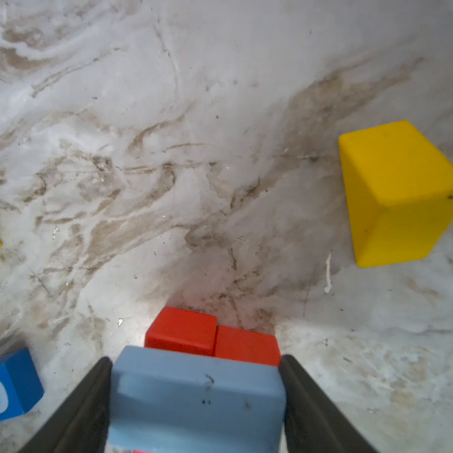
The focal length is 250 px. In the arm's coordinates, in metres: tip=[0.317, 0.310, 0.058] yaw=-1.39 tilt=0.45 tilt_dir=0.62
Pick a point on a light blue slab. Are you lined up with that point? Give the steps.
Light blue slab: at (197, 392)
Spot straight below the gripper: (194, 369)
Gap right in the image ~ 0.003 m
Gap up in the image ~ 0.002 m
Image right, in the arm's axes = (cos(yaw), sin(yaw)) = (cos(-1.39), sin(-1.39)) = (0.180, -0.984)
Image up, in the arm's axes = (-sin(yaw), cos(yaw)) = (0.984, 0.180)
Move = gap right * image right + gap up * image up = 0.003 * (0.180, -0.984) + 0.002 * (0.984, 0.180) = (0.003, -0.003) m
Target = tip + move = (0.317, 0.310) + (0.003, -0.003) = (0.320, 0.307) m
Length of the move = sqrt(0.003**2 + (-0.003)**2) = 0.004 m
Lined up (within 0.02 m)? 0.004 < 0.02, so yes
